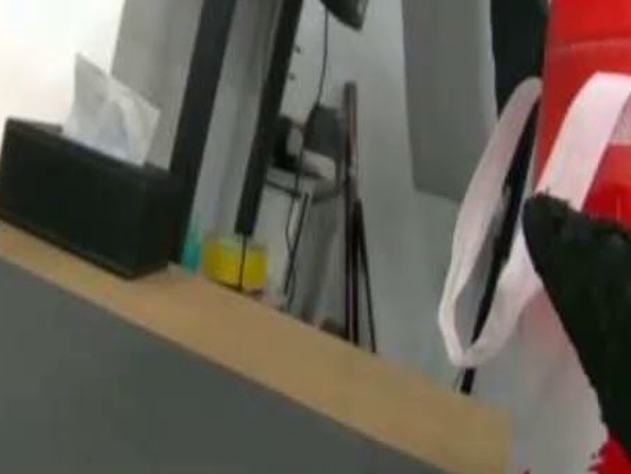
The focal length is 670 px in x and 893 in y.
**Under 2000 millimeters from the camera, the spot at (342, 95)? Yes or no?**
no

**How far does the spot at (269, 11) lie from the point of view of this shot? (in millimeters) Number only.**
1522

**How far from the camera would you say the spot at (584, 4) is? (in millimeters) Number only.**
320

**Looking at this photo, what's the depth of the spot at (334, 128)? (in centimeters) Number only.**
278.4

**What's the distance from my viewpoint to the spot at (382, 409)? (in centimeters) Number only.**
69.1

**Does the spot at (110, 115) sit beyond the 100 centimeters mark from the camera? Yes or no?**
no

